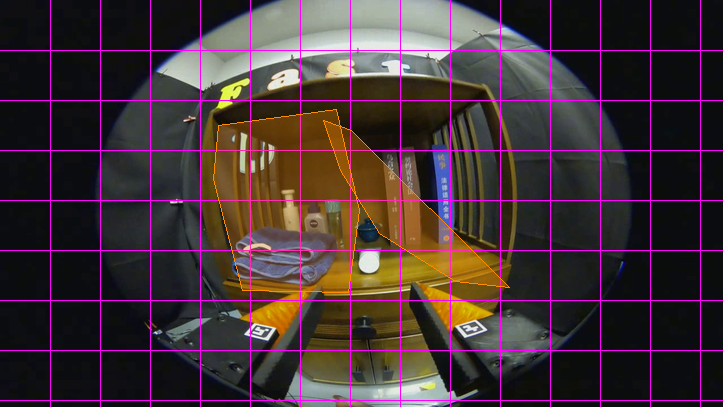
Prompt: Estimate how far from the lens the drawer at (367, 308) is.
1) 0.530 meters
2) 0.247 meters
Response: 2) 0.247 meters

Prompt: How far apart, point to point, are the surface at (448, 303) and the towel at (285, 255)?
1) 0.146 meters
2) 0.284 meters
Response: 2) 0.284 meters

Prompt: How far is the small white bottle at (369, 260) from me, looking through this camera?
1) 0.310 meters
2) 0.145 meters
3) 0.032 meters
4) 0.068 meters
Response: 1) 0.310 meters

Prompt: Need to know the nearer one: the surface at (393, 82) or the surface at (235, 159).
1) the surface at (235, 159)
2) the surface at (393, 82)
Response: 2) the surface at (393, 82)

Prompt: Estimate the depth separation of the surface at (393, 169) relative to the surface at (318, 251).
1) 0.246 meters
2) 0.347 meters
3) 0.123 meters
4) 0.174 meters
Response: 3) 0.123 meters

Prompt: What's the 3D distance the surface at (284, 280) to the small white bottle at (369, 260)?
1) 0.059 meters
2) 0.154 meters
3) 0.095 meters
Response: 2) 0.154 meters

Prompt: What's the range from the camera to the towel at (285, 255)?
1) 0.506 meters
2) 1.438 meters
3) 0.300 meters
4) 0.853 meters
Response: 3) 0.300 meters

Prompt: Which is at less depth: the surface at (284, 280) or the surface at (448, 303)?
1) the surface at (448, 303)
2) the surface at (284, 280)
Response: 1) the surface at (448, 303)

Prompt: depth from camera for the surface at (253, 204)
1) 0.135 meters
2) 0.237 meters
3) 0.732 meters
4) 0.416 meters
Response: 4) 0.416 meters

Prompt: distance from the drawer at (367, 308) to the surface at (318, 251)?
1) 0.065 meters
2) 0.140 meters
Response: 2) 0.140 meters

